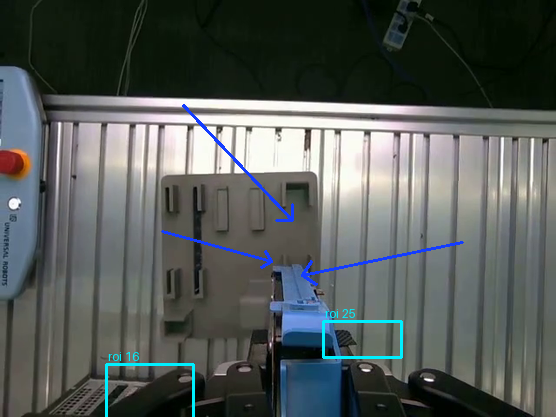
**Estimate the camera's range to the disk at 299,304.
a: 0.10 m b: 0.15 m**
b

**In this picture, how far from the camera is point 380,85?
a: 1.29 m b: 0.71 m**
a

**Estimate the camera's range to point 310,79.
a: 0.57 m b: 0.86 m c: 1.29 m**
c

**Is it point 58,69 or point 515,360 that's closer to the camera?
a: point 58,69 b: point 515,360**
b

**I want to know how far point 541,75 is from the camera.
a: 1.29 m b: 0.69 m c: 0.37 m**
a

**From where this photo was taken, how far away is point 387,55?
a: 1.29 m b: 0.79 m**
a

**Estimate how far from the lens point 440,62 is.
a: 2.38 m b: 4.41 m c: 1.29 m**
c

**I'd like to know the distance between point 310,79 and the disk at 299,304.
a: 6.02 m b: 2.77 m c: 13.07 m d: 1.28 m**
d

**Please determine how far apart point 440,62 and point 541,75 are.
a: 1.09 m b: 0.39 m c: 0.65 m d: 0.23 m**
b

